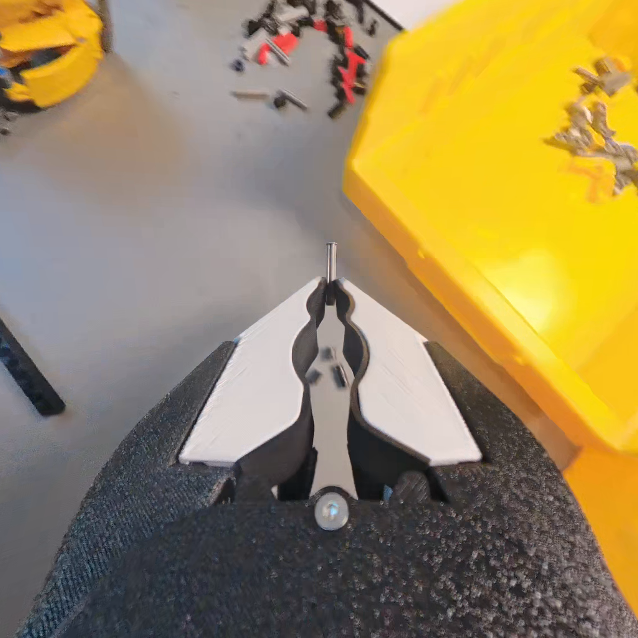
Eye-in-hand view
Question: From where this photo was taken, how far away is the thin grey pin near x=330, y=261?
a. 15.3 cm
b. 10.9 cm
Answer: a. 15.3 cm

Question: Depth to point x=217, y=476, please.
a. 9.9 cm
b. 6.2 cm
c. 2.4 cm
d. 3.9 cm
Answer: b. 6.2 cm

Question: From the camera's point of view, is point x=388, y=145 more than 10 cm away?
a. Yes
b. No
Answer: a. Yes

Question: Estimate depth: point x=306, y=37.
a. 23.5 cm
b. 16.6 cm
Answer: a. 23.5 cm

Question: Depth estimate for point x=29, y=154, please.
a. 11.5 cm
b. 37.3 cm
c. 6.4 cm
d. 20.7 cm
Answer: d. 20.7 cm

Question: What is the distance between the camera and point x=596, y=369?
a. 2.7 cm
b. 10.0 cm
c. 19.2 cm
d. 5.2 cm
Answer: c. 19.2 cm

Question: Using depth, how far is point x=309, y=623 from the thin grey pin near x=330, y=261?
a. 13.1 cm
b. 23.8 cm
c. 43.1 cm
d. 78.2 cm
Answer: a. 13.1 cm

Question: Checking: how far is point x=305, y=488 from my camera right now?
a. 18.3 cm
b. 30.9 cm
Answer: a. 18.3 cm

